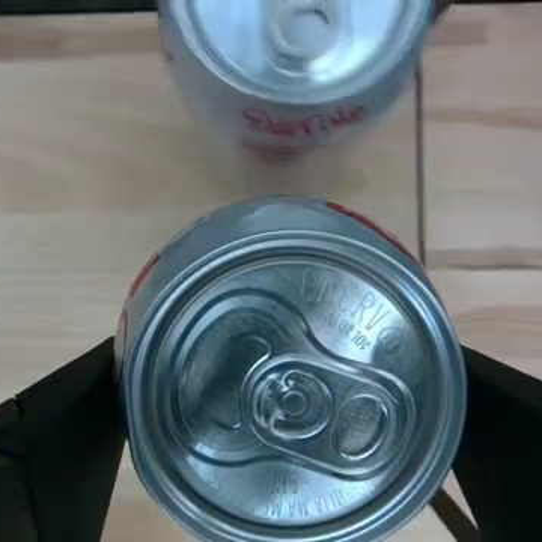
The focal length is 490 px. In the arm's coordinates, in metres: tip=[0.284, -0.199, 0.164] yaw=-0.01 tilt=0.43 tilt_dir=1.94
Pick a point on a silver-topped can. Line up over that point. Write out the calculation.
Silver-topped can: at (286, 387)
Going straight down, the gripper lands at: (280, 361)
Gap right in the image ≈ 0.003 m
Gap up in the image ≈ 0.000 m
Image right, in the arm's axes = (cos(yaw), sin(yaw)) = (cos(-0.01), sin(-0.01)) = (1.000, -0.010)
Image up, in the arm's axes = (-sin(yaw), cos(yaw)) = (0.010, 1.000)
Move = gap right · image right + gap up · image up = 0.003 · (1.000, -0.010) + 0.000 · (0.010, 1.000) = (0.003, 0.000) m
New position = tip + move = (0.284, -0.199) + (0.003, 0.000) = (0.287, -0.199) m
Length of the move = √(0.003² + 0.000²) = 0.003 m
Already lined up (within 0.02 m)? 0.003 < 0.02, so yes
